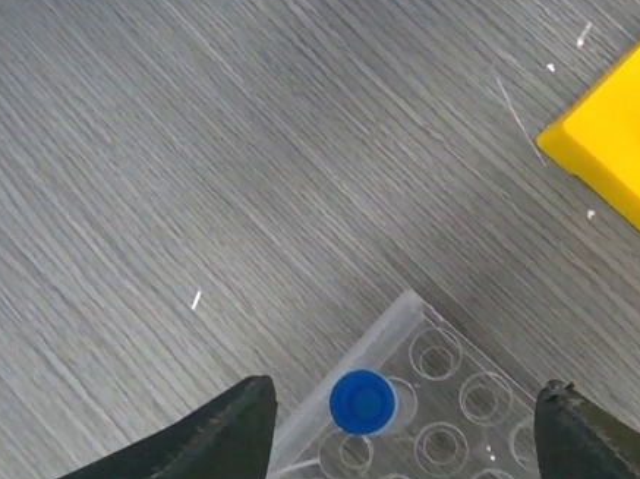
> Is the blue screw cap less than 1 centimeter away from the gripper tips or not? (yes/no)
no
